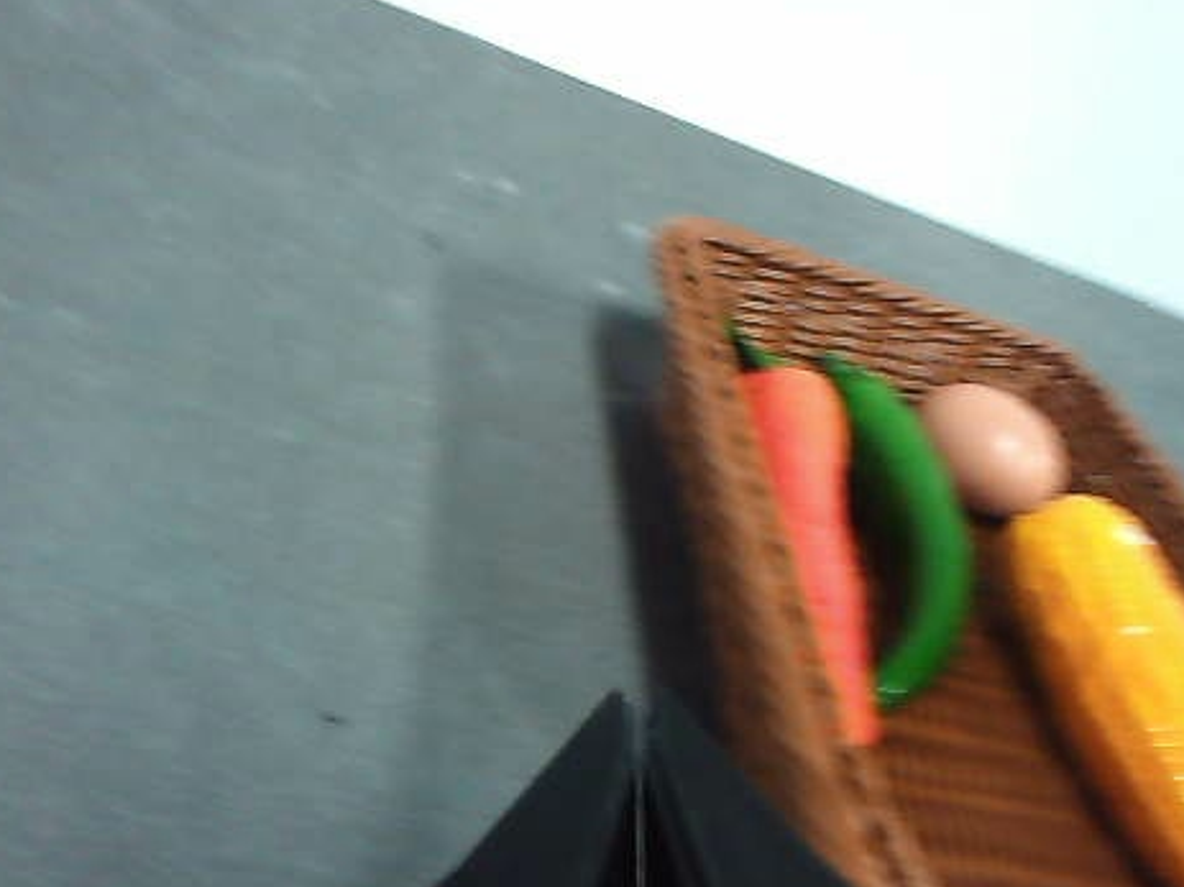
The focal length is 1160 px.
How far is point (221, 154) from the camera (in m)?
0.453
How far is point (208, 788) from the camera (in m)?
0.238
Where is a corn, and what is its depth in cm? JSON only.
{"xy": [1159, 711], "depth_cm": 31.6}
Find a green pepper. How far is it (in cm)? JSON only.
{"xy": [916, 522], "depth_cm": 36.7}
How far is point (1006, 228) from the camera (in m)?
0.811
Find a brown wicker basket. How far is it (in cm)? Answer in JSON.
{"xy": [827, 676], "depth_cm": 23.9}
